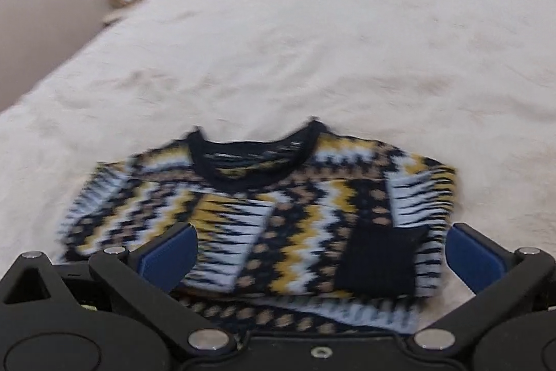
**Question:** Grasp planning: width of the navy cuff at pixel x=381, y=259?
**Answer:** Probably around 54 mm.

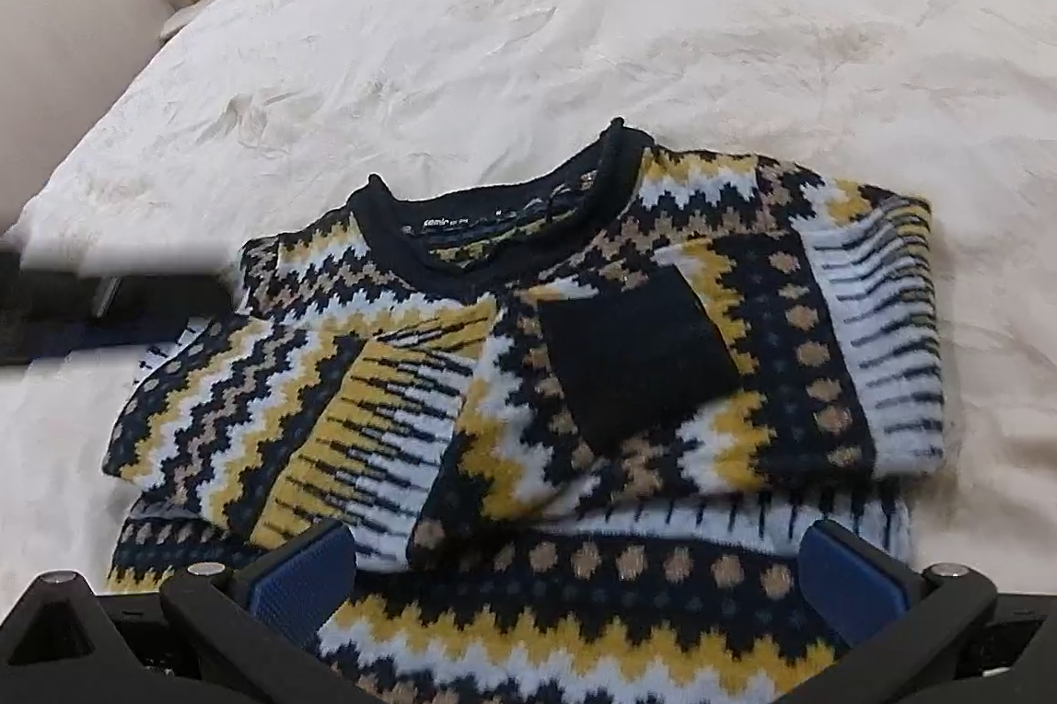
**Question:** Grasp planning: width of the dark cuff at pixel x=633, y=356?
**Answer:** Probably around 64 mm.

